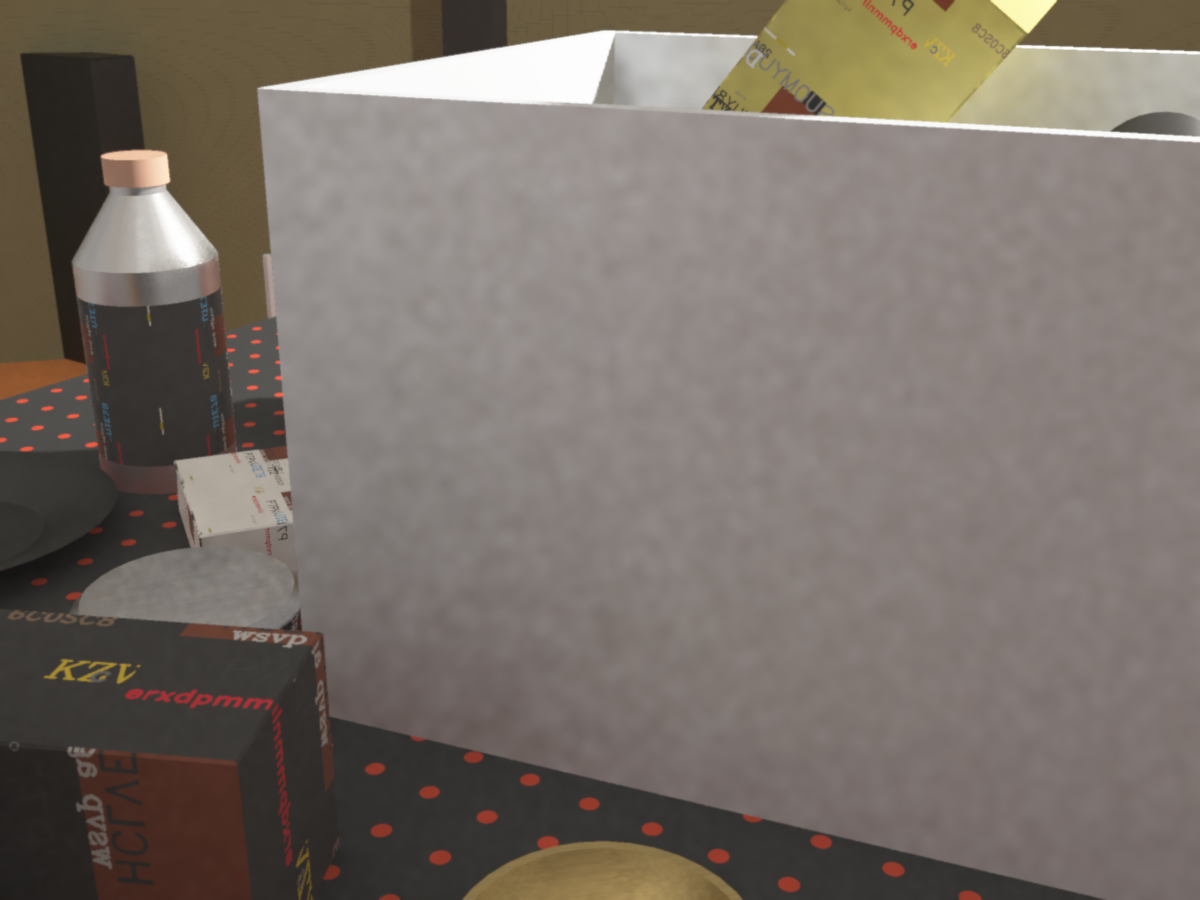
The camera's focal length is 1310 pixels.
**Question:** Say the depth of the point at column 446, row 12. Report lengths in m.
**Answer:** Roughly 3.200 m.

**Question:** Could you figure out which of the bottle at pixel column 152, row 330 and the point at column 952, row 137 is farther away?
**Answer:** The bottle at pixel column 152, row 330.

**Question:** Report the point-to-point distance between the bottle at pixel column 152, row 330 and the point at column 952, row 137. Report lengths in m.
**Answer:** Roughly 0.427 m.

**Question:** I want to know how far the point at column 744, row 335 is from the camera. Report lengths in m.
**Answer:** Roughly 0.367 m.

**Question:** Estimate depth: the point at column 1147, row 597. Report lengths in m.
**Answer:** Roughly 0.351 m.

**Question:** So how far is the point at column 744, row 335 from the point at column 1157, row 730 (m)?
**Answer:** Roughly 0.159 m.

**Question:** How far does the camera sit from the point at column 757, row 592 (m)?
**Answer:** Roughly 0.393 m.

